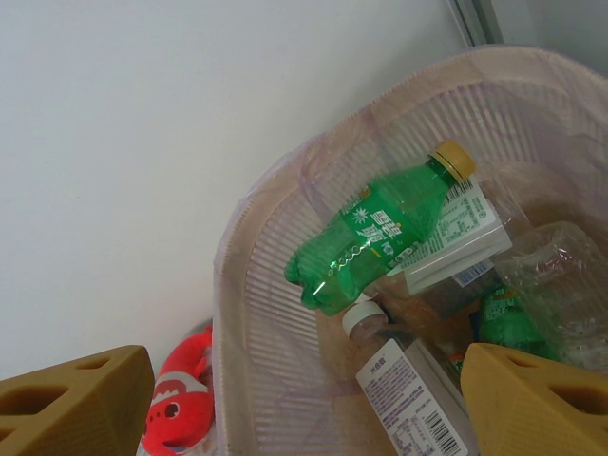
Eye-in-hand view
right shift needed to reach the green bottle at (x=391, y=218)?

Yes.

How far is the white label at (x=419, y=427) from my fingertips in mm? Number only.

221

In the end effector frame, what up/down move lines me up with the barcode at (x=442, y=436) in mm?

down: 169

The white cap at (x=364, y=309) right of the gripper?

Yes.

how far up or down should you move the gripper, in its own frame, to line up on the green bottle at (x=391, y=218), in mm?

down: 36

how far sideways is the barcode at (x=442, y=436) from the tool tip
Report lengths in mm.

right: 93

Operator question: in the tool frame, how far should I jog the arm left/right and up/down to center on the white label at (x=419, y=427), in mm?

right: 82; down: 176

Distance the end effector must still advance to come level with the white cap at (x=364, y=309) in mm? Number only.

206

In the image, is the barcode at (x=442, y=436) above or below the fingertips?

Below.

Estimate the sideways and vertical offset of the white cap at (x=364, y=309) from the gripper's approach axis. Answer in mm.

right: 54; down: 148

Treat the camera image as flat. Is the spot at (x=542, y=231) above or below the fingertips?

Above.

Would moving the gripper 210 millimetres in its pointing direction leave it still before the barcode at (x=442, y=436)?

No.

